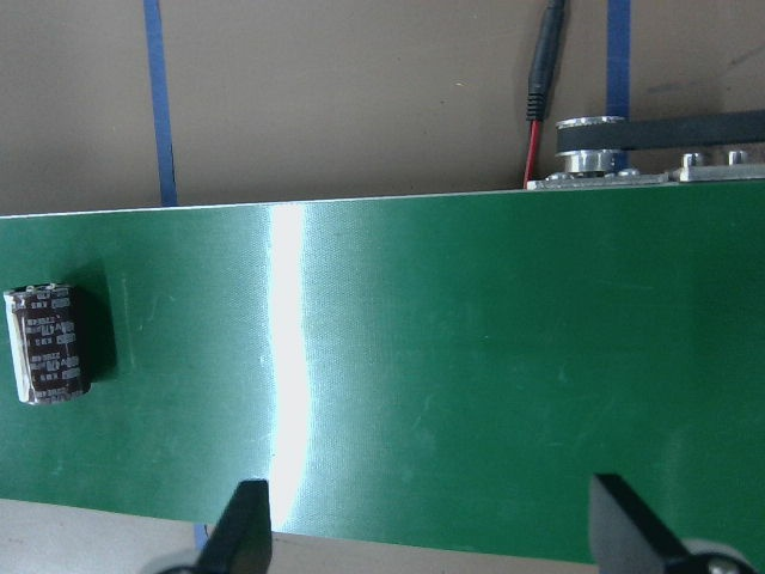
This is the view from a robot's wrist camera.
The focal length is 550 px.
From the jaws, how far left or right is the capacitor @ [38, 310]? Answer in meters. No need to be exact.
Left: 0.17 m

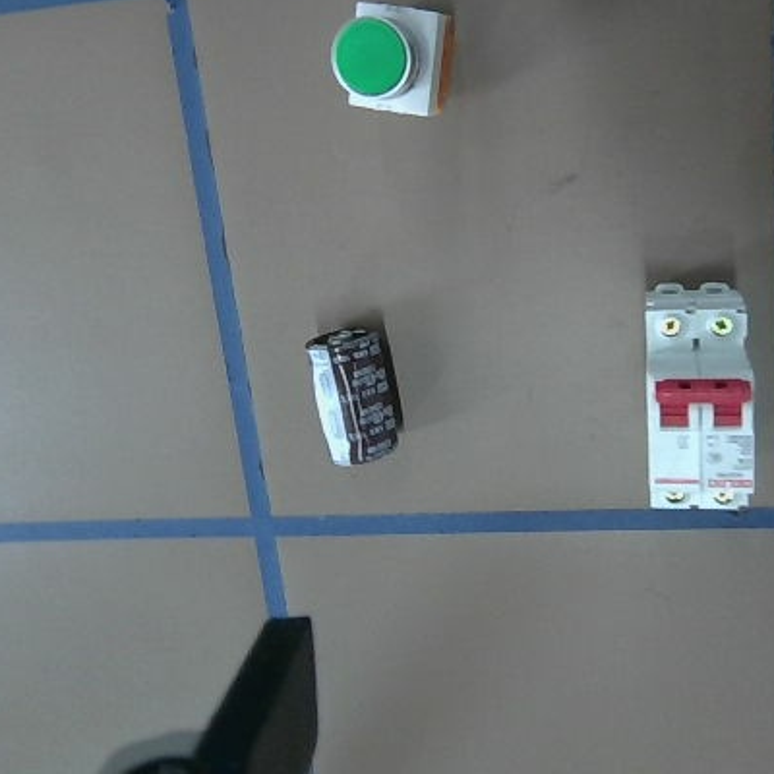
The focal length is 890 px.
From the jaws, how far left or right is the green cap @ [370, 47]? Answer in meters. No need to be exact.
Left: 0.06 m

